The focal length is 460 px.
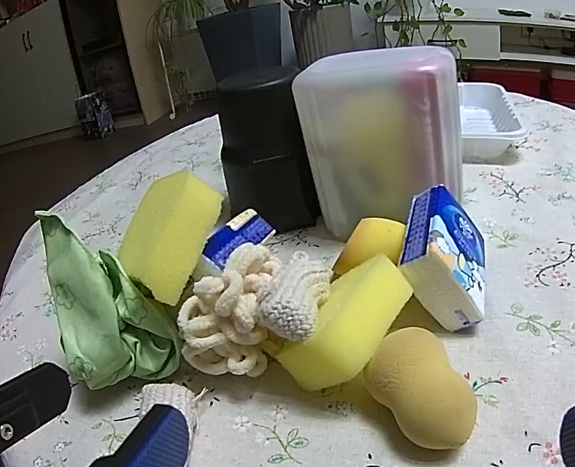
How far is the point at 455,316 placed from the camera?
0.22 metres

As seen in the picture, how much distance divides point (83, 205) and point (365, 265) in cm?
38.6

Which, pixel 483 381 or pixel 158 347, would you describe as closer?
pixel 483 381

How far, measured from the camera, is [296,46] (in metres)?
1.98

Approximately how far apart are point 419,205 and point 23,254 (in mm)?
392

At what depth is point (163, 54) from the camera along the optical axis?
241.4 cm

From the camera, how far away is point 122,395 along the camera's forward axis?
23.7cm

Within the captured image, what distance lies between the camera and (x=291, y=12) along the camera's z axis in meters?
1.91

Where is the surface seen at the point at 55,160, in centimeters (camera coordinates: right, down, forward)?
(-142.4, -46.4, 248.4)

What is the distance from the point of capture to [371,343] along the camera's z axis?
7.34 inches

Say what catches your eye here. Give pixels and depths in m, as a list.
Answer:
- orange sponge (423, 386): 0.169 m
- white tray (489, 120): 0.481 m

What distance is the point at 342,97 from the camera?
26.7cm

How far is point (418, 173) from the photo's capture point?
0.27m

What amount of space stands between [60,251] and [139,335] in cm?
6.1

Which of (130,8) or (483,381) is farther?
(130,8)

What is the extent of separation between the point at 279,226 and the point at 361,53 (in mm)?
143

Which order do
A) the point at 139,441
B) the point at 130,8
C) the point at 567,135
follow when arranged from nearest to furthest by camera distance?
1. the point at 139,441
2. the point at 567,135
3. the point at 130,8

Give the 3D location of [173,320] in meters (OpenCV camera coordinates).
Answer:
(-0.060, 0.043, 0.227)
